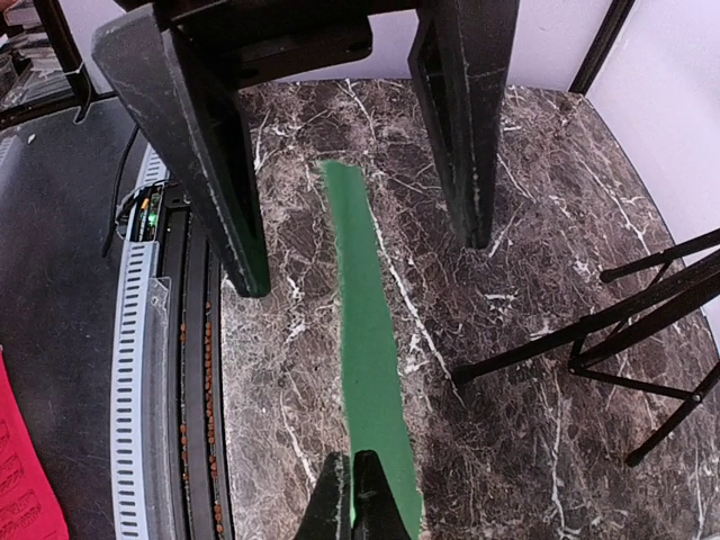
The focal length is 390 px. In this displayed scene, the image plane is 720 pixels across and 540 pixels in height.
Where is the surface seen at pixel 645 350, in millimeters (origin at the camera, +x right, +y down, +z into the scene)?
(395, 106, 404)

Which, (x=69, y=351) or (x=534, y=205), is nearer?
(x=69, y=351)

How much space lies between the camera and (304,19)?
9.7cm

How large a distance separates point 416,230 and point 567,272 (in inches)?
8.29

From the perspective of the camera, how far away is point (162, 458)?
0.32 metres

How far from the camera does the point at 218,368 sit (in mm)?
372

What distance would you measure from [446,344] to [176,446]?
29.9 cm

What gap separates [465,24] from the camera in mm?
70

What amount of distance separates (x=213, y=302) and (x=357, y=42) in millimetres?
348

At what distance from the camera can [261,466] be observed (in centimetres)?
33.0

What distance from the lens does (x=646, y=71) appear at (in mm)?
505

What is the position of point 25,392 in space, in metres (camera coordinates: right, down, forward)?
(-0.382, 0.142, 0.327)

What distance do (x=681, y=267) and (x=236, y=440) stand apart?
690mm

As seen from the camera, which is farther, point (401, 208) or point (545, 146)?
point (545, 146)

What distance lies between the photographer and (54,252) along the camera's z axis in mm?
414

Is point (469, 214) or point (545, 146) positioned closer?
point (469, 214)

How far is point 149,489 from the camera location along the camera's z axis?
30.3cm
